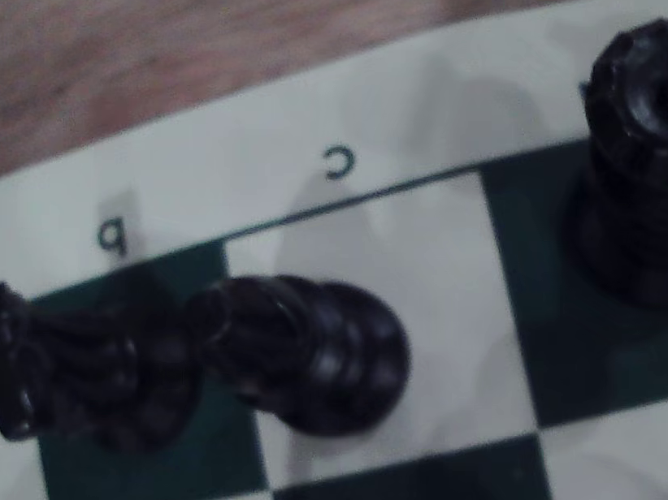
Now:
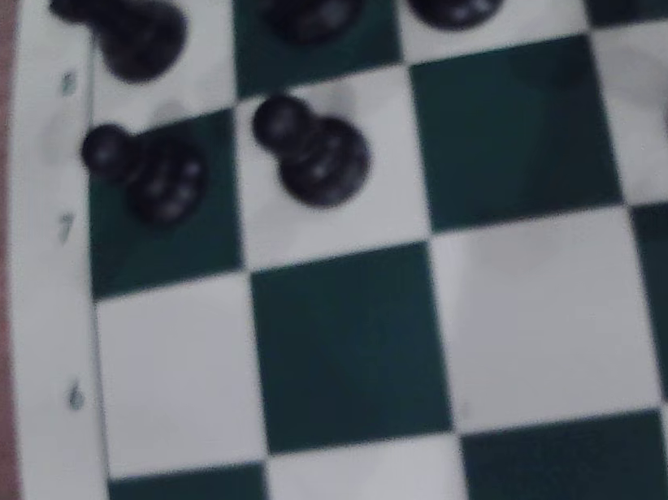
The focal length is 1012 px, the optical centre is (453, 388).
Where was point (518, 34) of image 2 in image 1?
[431, 437]
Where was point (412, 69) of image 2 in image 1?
[279, 497]
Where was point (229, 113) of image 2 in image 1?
out of view
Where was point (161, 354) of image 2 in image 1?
out of view
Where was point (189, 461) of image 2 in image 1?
out of view
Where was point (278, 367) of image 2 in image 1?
out of view
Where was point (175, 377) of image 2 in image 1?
out of view
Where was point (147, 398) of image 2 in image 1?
out of view
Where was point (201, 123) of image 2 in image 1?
out of view
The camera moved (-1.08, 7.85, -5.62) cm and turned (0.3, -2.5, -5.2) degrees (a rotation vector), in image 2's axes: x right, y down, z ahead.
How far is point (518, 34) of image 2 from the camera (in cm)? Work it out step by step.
In image 1: (431, 437)
Lens distortion: too large to triangulate
Estimated depth ≈ 19.0 cm
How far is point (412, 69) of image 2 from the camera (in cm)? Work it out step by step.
In image 1: (279, 497)
Lens distortion: too large to triangulate
Estimated depth ≈ 19.4 cm
